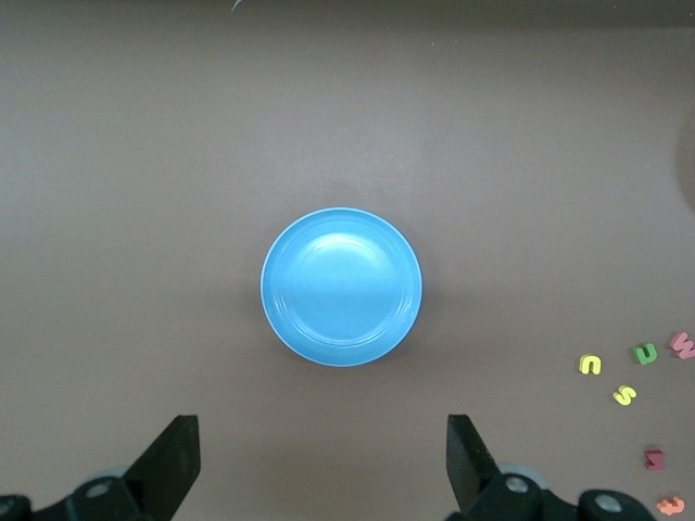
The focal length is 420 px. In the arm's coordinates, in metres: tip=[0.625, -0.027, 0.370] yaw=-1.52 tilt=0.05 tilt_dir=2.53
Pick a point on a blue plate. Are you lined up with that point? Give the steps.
Blue plate: pixel (341, 287)
Spot straight below the gripper: (351, 277)
Error right in the picture ≈ -0.014 m
Error up in the picture ≈ -0.012 m
Picture right, in the arm's axes = (cos(yaw), sin(yaw)) = (cos(-1.52), sin(-1.52)) = (0.051, -0.999)
Picture up, in the arm's axes = (-sin(yaw), cos(yaw)) = (0.999, 0.051)
Move = error right × picture right + error up × picture up = -0.014 × (0.051, -0.999) + (-0.012) × (0.999, 0.051) = (-0.013, 0.013) m
Goal = tip + move = (0.625, -0.027) + (-0.013, 0.013) = (0.612, -0.014) m
Length of the move = √((-0.013)² + 0.013²) = 0.018 m
Lined up (within 0.02 m)? 0.018 < 0.02, so yes
